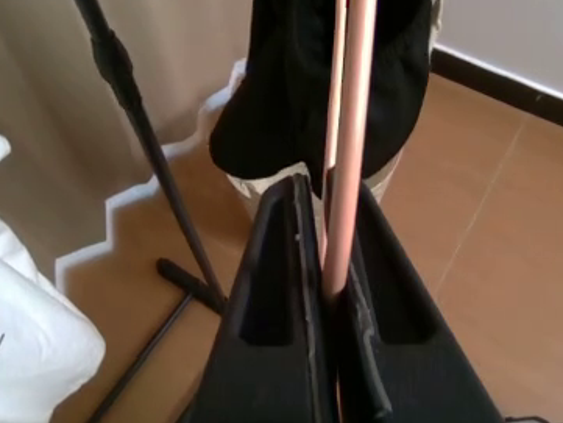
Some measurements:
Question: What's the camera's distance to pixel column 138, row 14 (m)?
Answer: Estimated at 1.050 m.

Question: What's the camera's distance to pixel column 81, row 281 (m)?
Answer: Estimated at 1.278 m.

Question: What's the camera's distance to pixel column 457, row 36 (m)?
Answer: Estimated at 1.436 m.

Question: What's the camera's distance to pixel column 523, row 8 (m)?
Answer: Estimated at 1.261 m.

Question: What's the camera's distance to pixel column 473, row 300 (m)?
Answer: Estimated at 1.228 m.

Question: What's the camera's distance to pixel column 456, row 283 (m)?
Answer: Estimated at 1.252 m.

